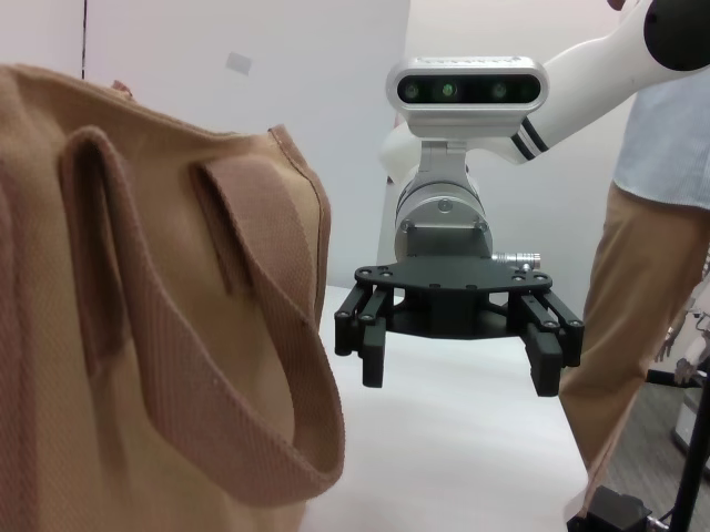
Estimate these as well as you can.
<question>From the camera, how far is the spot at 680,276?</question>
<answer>Estimated at 40.6 inches.</answer>
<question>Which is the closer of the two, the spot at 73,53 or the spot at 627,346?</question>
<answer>The spot at 73,53 is closer to the camera.</answer>
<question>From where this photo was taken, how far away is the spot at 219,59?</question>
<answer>Depth: 30.4 inches.</answer>
